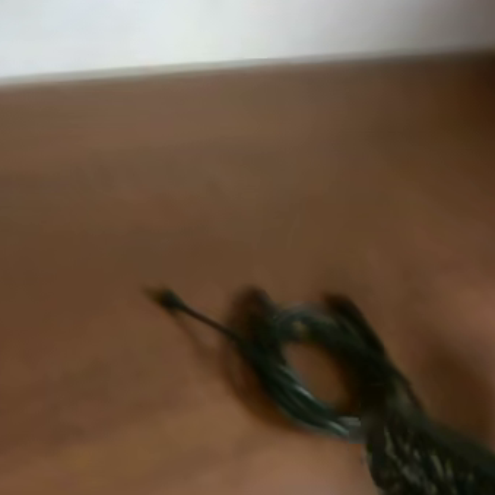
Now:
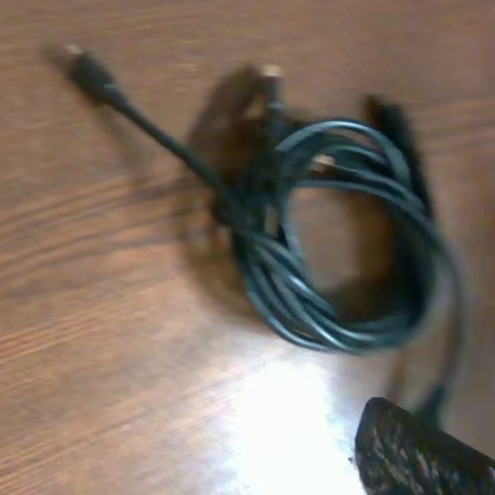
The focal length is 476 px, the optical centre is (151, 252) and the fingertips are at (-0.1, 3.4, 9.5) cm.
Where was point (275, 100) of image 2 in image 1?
[267, 300]
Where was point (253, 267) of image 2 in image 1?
[273, 388]
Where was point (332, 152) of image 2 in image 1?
[305, 323]
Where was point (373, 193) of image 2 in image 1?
[336, 344]
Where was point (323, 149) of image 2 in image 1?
[299, 321]
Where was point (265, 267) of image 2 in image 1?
[279, 386]
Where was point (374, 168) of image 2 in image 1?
[335, 329]
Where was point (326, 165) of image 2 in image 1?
[306, 332]
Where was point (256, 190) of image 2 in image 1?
[265, 348]
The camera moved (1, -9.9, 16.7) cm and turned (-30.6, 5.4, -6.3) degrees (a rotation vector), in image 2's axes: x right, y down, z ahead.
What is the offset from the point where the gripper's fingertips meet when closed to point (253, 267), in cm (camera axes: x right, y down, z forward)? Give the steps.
Same point in image 1: (273, 388)
Lens distortion: small
With the camera's turn undone = (273, 388) rotated by (30.6, -5.4, 6.3) degrees = (223, 138)
Disparity in y = 138 − 267 = -129 px
Pixels from centre = 138 − 252 = -114 px
Depth = (focal length × move down − pixels from centre × move ahead) ÷ disparity = (476 × (-9.9) − (-114) × 16.7) ÷ (-129) = (-4712.4 − (-1903.8)) ÷ (-129) = -2808.6 ÷ (-129) = 21.8 cm
Right of the camera = (x − centre x) × depth ÷ focal length = (253 − 151) × 21.8 ÷ 476 = 4.7 cm
Down from the camera = (y − centre y) × depth ÷ focal length = (267 − 252) × 21.8 ÷ 476 = 0.7 cm
Offset = (right, down, depth) − fingertips = (4.7, 0.7, 21.8) − (-0.1, 3.4, 9.5) = (4.8, -2.7, 12.3) cm
If I closed now, would that point be between the fingertips? no
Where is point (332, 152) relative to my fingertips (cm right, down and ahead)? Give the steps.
Same point in image 1: (305, 323)
Lens distortion: small
With the camera's turn undone = (305, 323) rotated by (30.6, -5.4, 6.3) degrees = (269, 76)
Disparity in y = 76 − 152 = -76 px
Pixels from centre = 76 − 252 = -176 px
Depth = (focal length × move down − pixels from centre × move ahead) ÷ disparity = (476 × (-9.9) − (-176) × 16.7) ÷ (-76) = (-4712.4 − (-2939.2)) ÷ (-76) = -1773.2 ÷ (-76) = 23.3 cm
Right of the camera = (x − centre x) × depth ÷ focal length = (332 − 151) × 23.3 ÷ 476 = 8.9 cm
Down from the camera = (y − centre y) × depth ÷ focal length = (152 − 252) × 23.3 ÷ 476 = -4.9 cm
Offset = (right, down, depth) − fingertips = (8.9, -4.9, 23.3) − (-0.1, 3.4, 9.5) = (9.0, -8.3, 13.8) cm
If I closed now, would that point be between the fingertips? no
